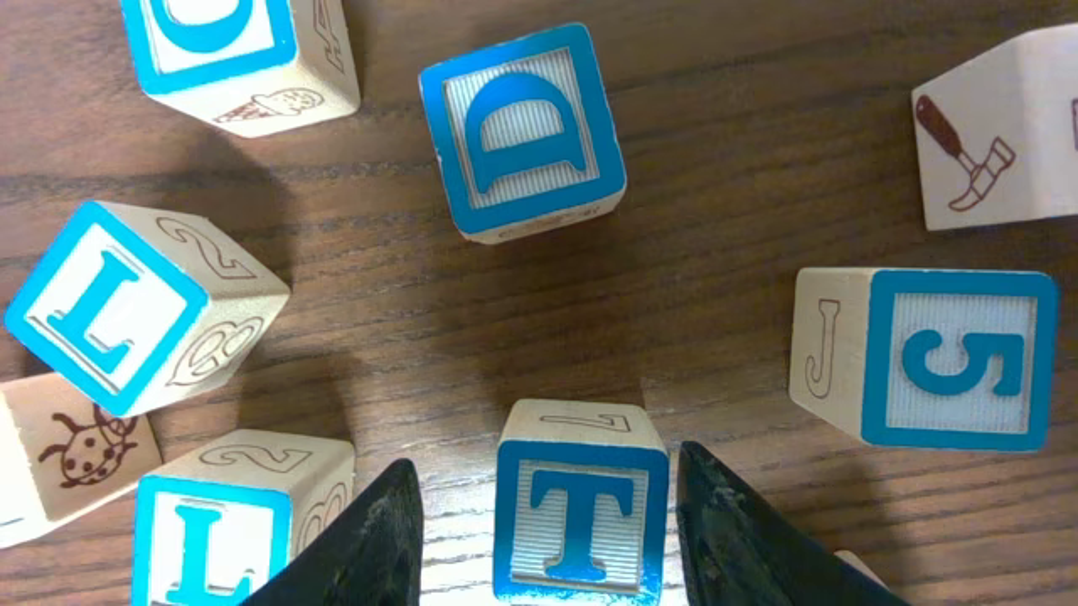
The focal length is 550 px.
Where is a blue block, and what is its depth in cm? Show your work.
Pixel: (581, 490)
Opposite edges: (495, 519), (663, 526)
Size in the image = √((663 − 495)² + (526 − 519)²) = 168 px
True size ≈ 2.9 cm
Depth = focal length × true size / size in the image = 550 × 2.9 / 168 = 9.5 cm
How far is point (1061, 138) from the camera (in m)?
0.09
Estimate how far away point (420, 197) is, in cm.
12.4
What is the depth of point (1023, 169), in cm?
8.9
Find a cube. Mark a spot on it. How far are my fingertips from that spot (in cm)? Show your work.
Where the fingertips would meet: at (532, 501), depth ≈ 9.5 cm
Cube: at (514, 98), depth ≈ 9.2 cm
Ahead = object depth − fingertip depth = 9.2 − 9.5 = -0.3 cm
Right of the fingertips ≈ -0.3 cm
Down from the fingertips ≈ -6.9 cm
Total distance = √(ahead² + right² + down²) = √((-0.3)² + (-0.3)² + (-6.9)²) = 6.9 cm
